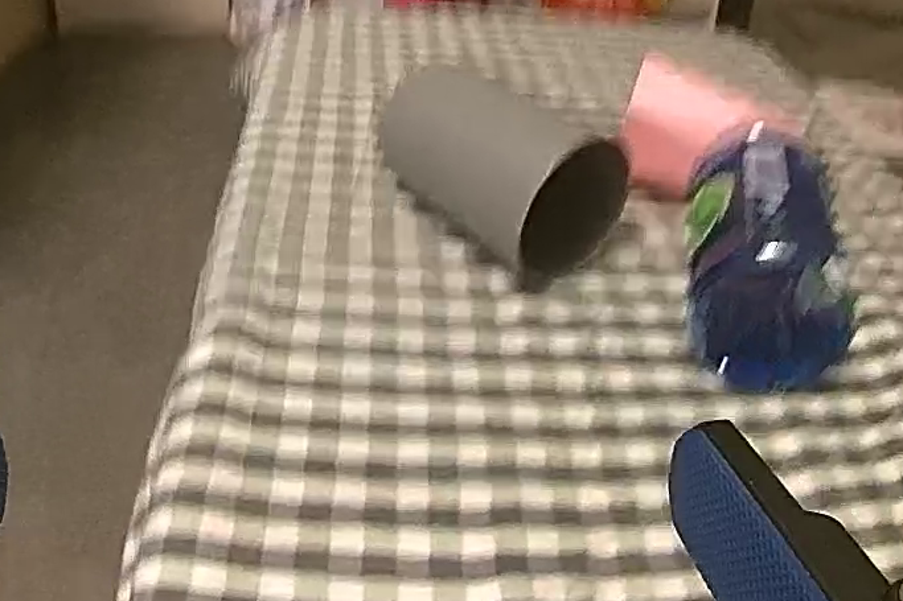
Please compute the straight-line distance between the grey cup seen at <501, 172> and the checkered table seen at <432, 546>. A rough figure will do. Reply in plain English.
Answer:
Estimated: 152 millimeters.
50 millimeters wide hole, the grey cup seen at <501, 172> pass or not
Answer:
No.
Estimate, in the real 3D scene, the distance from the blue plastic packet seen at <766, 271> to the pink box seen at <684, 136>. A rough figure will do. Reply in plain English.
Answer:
Around 118 millimeters, point to point.
